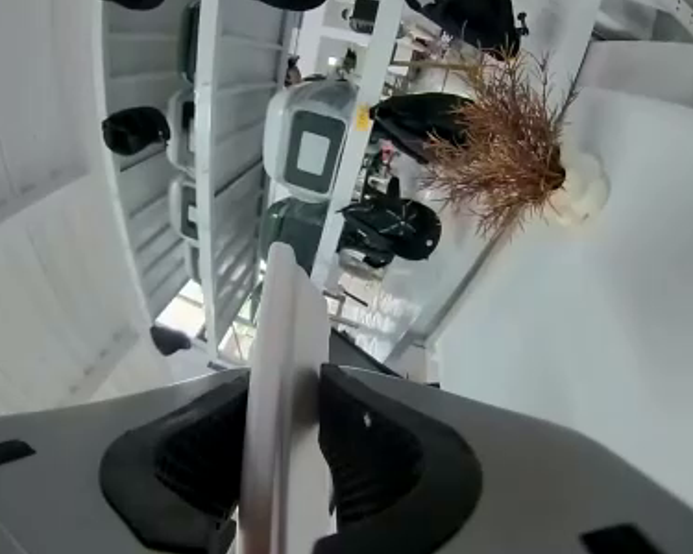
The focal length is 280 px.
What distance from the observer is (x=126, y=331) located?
2496mm

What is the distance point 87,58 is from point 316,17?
12.848 ft

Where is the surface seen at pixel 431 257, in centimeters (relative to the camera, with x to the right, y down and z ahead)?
(30.2, -6.5, 99.6)

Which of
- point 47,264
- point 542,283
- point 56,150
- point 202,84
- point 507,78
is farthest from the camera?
point 47,264

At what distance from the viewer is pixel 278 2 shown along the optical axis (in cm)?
39.0

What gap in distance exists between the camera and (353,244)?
5.936 ft

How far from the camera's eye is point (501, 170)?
0.310 m

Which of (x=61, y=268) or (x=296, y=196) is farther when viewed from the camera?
(x=61, y=268)

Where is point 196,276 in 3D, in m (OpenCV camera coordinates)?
(-0.736, 0.011, 1.262)

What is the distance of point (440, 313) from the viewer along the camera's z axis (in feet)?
2.989

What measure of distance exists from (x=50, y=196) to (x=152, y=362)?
277.4cm

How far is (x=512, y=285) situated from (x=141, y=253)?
139.2 centimetres

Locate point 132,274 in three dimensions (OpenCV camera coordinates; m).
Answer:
(-1.006, 0.016, 1.091)

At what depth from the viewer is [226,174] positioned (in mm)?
872

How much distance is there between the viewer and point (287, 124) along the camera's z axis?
657mm

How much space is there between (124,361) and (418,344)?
3212 millimetres

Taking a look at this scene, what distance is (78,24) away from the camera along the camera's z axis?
27.43 inches

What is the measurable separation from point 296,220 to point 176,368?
14.401 feet

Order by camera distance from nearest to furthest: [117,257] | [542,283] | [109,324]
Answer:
[542,283], [117,257], [109,324]

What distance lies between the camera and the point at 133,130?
1.899ft

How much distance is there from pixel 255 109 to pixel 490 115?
0.942 m

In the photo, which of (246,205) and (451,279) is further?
(246,205)

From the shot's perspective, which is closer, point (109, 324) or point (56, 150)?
point (56, 150)
